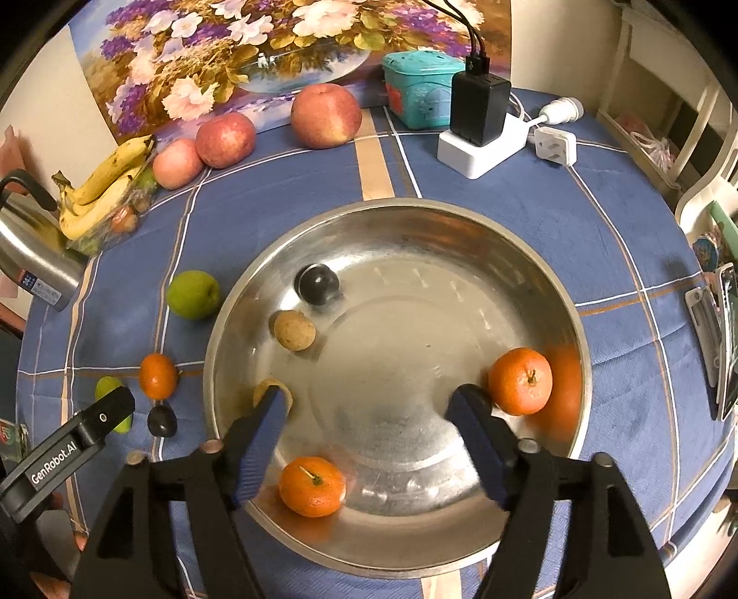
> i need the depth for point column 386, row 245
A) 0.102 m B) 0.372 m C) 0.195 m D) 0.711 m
C) 0.195 m
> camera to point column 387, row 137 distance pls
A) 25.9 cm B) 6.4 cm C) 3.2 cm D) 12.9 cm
A) 25.9 cm
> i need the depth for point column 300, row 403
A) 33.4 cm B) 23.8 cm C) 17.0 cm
C) 17.0 cm
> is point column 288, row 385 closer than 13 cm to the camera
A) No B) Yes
A) No
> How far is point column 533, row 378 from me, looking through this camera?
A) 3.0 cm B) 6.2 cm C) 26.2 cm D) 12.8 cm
D) 12.8 cm
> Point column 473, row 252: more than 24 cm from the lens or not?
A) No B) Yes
A) No
